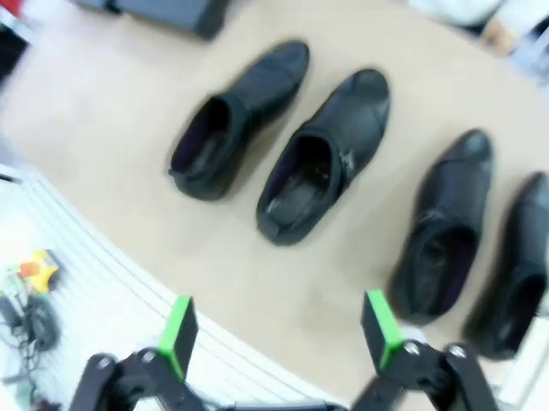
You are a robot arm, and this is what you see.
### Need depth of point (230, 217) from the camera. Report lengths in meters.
0.418

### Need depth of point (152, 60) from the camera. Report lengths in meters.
0.469

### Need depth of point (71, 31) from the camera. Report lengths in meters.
0.529

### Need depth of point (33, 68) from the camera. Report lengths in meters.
0.543

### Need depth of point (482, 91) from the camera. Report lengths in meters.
0.373

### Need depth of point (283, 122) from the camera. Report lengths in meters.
0.418

